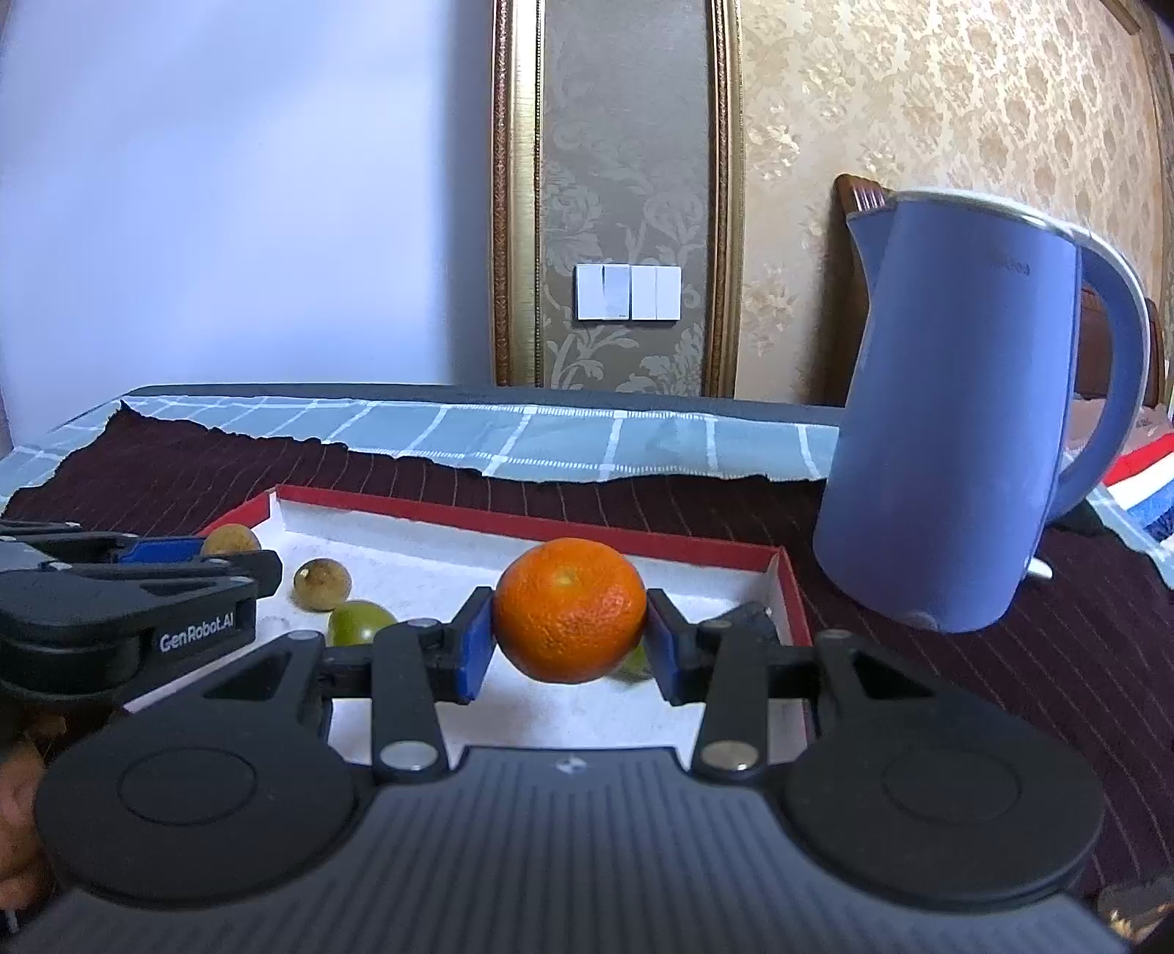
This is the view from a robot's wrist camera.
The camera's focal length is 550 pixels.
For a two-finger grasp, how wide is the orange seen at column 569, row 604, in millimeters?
approximately 37 millimeters

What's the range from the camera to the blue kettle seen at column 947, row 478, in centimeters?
approximately 22.9 centimeters

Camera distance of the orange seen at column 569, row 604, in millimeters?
approximately 123 millimeters

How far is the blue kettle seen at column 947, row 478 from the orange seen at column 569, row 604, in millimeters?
approximately 220 millimeters

